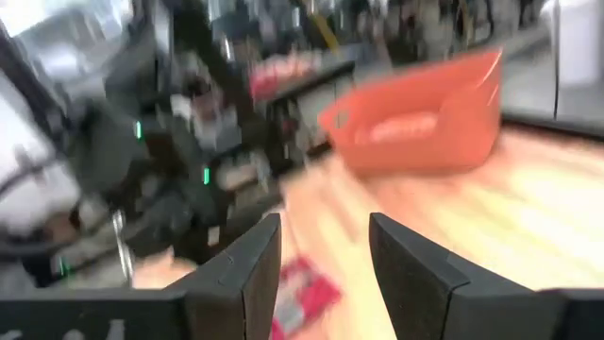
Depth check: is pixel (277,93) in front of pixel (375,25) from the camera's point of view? Yes.
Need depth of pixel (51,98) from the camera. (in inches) 23.0 inches.
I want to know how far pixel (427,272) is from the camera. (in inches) 2.7 inches.
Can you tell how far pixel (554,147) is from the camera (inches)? 15.7 inches.
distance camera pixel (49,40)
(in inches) 145.3 inches.
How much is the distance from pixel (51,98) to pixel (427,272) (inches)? 29.2 inches.
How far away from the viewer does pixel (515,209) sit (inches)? 13.4 inches.
